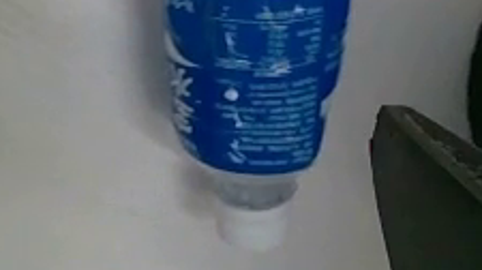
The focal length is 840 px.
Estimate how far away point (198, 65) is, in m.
0.283
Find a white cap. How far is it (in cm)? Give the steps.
Location: (249, 228)
Opposite edges: (216, 224), (285, 226)
Apparent size = sqrt((285 - 216)**2 + (226 - 224)**2) = 69 px
Real size ~ 2.7 cm
Depth = focal length * real size / apparent size = 840 * 2.7 / 69 = 32.9 cm
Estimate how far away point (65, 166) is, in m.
0.342
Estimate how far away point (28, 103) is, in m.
0.328
